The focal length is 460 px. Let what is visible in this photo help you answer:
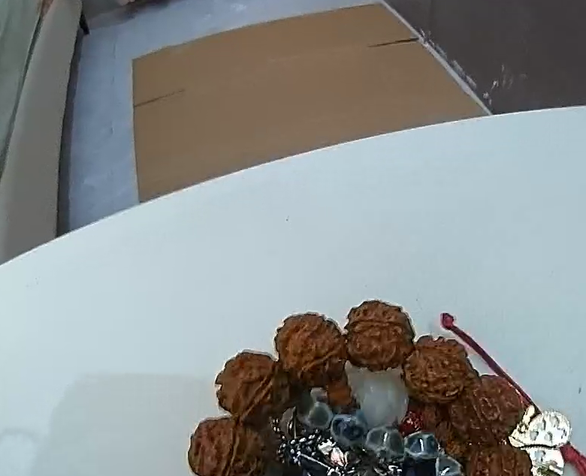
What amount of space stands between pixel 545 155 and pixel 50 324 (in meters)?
0.21

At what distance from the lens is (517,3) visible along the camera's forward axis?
677 millimetres

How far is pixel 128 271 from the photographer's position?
166 mm

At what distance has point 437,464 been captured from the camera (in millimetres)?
98

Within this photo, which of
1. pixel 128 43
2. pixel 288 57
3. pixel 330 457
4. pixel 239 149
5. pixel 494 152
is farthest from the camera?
pixel 128 43

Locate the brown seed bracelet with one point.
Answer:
(321, 349)

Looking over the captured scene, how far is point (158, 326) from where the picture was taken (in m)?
0.15

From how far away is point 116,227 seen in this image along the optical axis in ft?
0.59

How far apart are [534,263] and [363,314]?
0.249 feet

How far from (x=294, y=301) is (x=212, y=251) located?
0.122 ft

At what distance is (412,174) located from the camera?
0.584ft

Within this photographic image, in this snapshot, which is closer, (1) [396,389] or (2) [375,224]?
(1) [396,389]

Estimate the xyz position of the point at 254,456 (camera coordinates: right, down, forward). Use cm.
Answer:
(-1.0, 5.2, 10.2)

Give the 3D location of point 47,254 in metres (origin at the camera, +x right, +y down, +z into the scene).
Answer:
(-0.104, 0.001, 0.178)

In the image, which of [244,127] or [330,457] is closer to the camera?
[330,457]

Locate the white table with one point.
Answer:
[576, 214]

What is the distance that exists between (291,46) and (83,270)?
101.7 centimetres

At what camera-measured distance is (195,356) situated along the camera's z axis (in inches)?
5.65

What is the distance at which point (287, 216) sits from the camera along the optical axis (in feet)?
0.56
